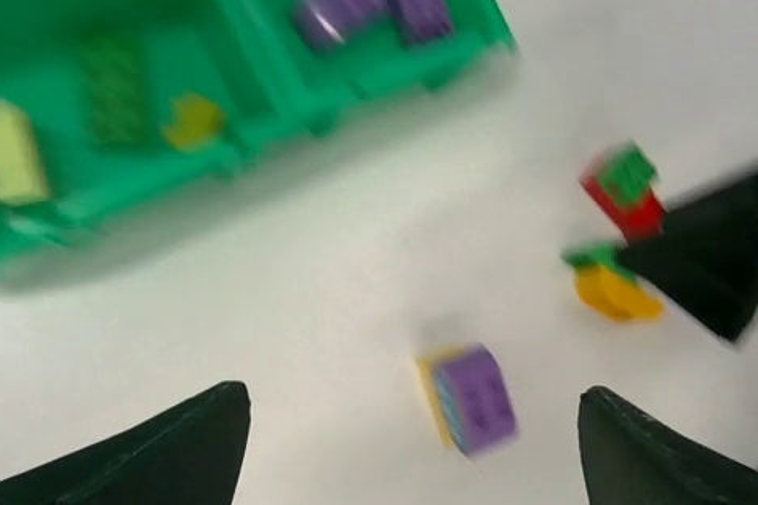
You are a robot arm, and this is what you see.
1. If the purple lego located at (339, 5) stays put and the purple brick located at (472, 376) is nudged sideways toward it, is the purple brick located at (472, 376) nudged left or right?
left
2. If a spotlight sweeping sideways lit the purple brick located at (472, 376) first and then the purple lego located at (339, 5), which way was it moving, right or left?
left
